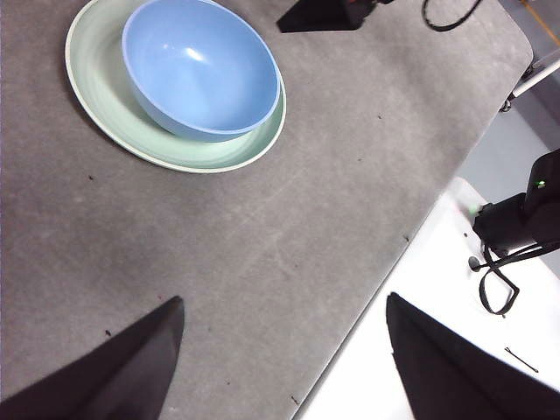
Counting only the direction the gripper points, the blue bowl at pixel (203, 72) is ahead of the jaw tips by 13 inches.
Before approaching the blue bowl at pixel (203, 72), the arm must first move 3 inches to the left and 2 inches up.
To center the green plate at pixel (96, 69) on the tool axis, the gripper moves 7 inches to the left and 3 inches up.
The axial distance from the jaws to the green plate at pixel (96, 69) is 10 inches.
